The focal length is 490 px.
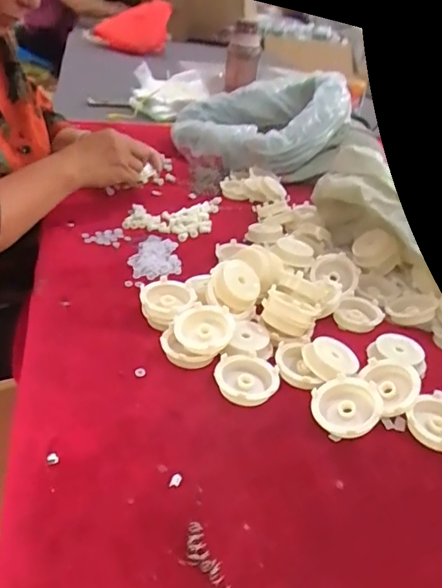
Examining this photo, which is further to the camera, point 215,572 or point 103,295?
point 103,295

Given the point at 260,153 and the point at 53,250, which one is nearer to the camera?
the point at 53,250

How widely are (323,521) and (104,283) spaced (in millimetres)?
357

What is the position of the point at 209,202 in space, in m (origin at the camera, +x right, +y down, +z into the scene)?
(-0.020, -0.150, 0.811)

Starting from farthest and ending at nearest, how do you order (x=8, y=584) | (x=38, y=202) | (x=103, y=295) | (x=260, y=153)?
1. (x=260, y=153)
2. (x=38, y=202)
3. (x=103, y=295)
4. (x=8, y=584)

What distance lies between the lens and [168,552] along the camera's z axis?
0.319 meters

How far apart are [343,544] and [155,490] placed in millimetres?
137

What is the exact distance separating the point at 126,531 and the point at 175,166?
0.724 m

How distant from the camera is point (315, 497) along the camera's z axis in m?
0.369

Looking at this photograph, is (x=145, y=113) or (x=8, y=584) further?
(x=145, y=113)

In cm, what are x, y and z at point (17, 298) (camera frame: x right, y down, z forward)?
(-31.9, 0.7, 76.7)

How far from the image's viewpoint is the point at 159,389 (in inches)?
17.28

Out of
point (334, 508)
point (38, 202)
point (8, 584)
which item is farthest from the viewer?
point (38, 202)

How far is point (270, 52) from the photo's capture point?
94.01 inches

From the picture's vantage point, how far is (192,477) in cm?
37.1

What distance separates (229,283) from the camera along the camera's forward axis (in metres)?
0.524

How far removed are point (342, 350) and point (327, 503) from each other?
0.155 m

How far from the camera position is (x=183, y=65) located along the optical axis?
1.605m

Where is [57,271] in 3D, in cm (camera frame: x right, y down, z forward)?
(-20.2, -2.8, 60.5)

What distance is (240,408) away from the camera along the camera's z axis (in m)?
0.437

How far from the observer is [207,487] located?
14.38 inches

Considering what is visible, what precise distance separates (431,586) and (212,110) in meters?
0.926
